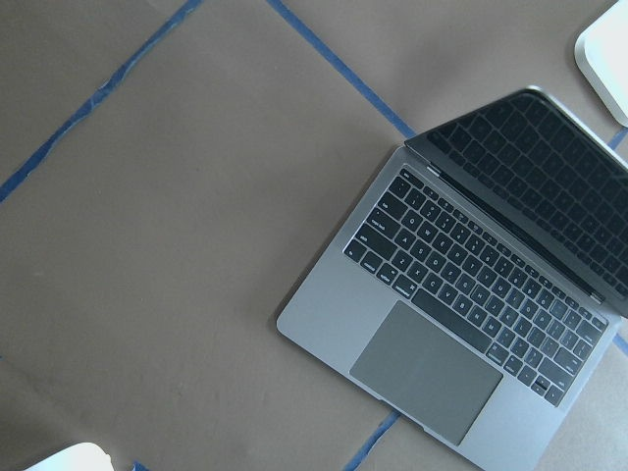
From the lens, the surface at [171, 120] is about 16.0 inches away.
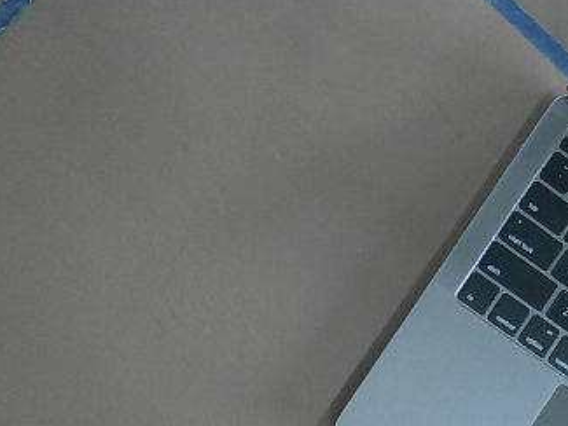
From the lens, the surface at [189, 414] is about 15.4 inches away.
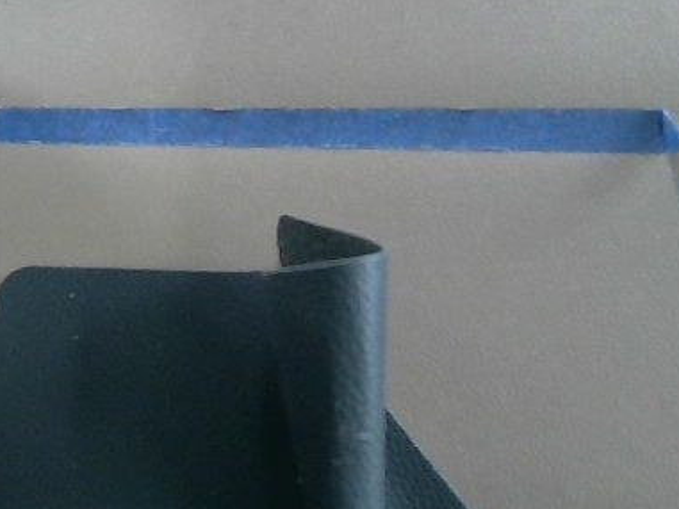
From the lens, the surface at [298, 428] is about 6.2 inches away.
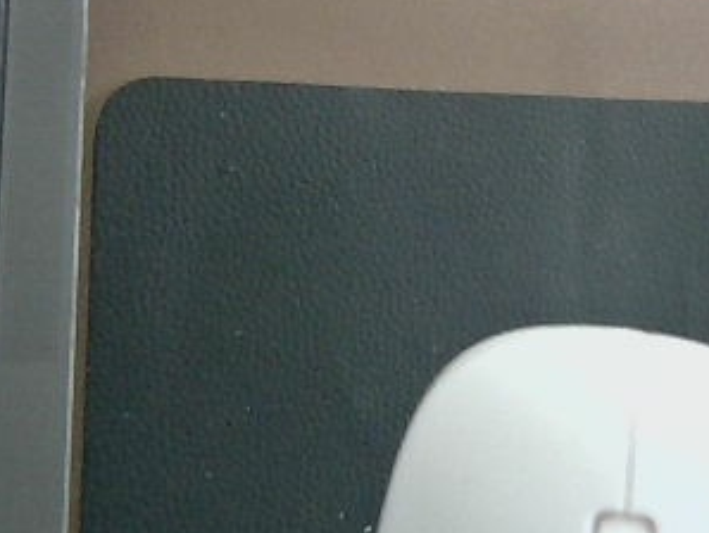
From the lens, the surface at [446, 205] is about 8.8 inches away.
